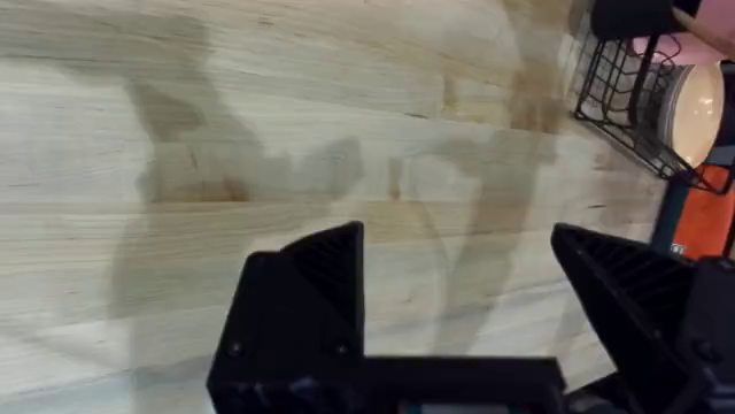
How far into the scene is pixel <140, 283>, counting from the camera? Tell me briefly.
About 330 mm.
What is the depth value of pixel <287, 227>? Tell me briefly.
Maybe 388 mm.
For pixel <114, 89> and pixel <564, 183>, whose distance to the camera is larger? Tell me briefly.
I'd go with pixel <564, 183>.
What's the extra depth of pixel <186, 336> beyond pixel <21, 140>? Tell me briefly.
86 mm, approximately.
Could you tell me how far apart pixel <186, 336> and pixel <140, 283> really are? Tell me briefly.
It's about 63 mm.
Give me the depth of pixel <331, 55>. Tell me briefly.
It's 377 mm away.
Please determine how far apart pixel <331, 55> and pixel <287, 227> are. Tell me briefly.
About 160 mm, straight-line.
